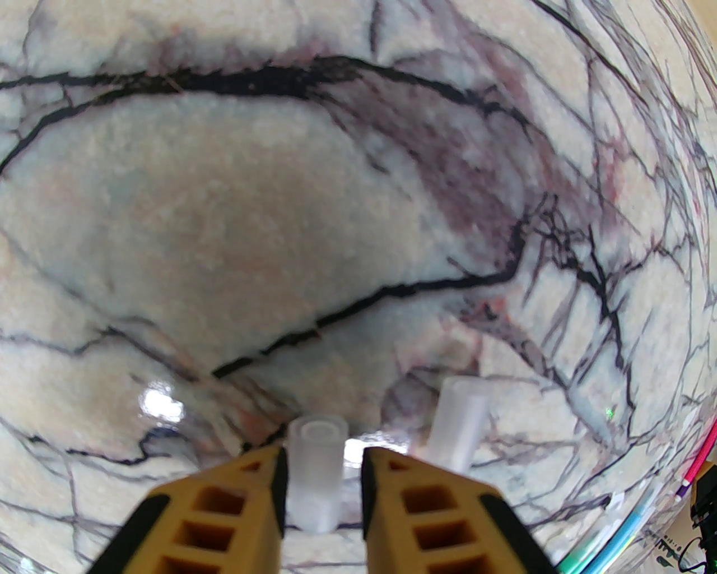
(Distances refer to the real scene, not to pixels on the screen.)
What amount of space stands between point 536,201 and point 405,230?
4.5 cm

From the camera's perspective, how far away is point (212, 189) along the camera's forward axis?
8.2 cm

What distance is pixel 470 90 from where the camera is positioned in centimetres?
8.8

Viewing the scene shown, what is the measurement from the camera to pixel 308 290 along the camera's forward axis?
0.090 m

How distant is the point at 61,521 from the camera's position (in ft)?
0.292

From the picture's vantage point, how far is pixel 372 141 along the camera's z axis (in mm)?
86

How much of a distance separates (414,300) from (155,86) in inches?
3.35

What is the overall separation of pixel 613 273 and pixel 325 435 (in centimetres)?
11.9

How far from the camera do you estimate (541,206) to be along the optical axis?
0.097 m

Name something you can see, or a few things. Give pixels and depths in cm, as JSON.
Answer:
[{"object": "table", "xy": [223, 223], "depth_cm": 8.4}]

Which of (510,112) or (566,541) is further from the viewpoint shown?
(566,541)

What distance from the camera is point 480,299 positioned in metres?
0.099

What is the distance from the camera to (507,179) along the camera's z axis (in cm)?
9.4

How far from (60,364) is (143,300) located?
3.5cm

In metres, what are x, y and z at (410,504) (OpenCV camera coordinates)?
(0.019, 0.051, 0.070)

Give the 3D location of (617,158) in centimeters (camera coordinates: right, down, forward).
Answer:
(11.0, -4.4, 10.1)

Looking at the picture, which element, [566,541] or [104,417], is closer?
[104,417]
